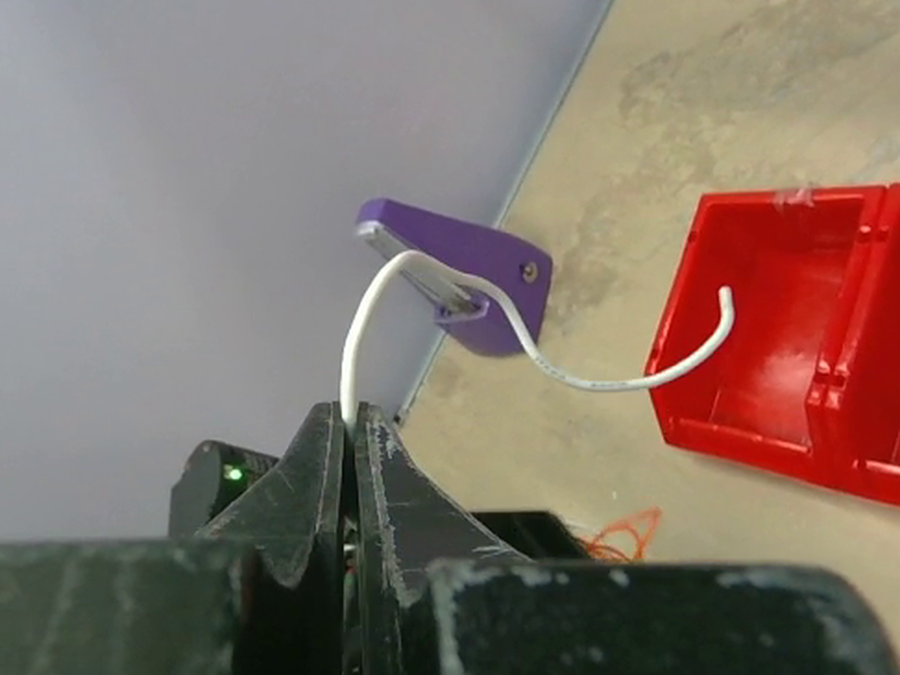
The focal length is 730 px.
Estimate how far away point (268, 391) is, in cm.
81.8
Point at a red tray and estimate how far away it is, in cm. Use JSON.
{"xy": [817, 391], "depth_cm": 41.7}
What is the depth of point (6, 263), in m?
0.662
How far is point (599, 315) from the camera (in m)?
0.665
